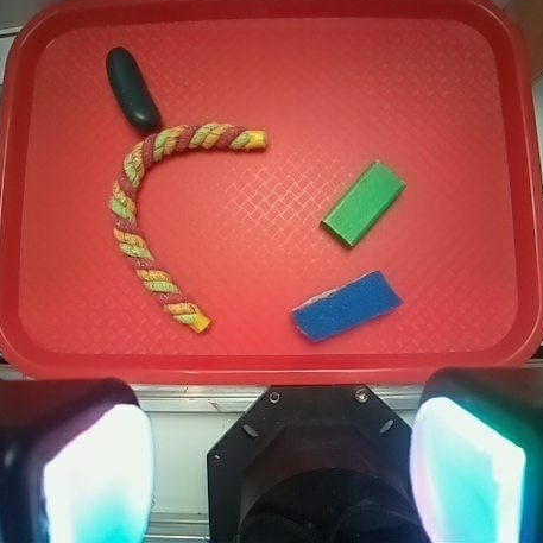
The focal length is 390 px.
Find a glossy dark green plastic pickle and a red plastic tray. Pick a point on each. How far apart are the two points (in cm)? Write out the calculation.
Glossy dark green plastic pickle: pixel (133, 87), depth: about 29.3 cm
Red plastic tray: pixel (272, 366), depth: about 27.8 cm
Gap in the image plane: about 23.3 cm
Depth gap = 29.3 - 27.8 = 1.5 cm
Distance = sqrt(gap in the image plane^2 + depth gap^2) = sqrt(23.3^2 + 1.5^2) = 23.3 cm
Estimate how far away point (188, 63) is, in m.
0.31
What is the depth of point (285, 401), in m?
0.26
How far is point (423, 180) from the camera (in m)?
0.30
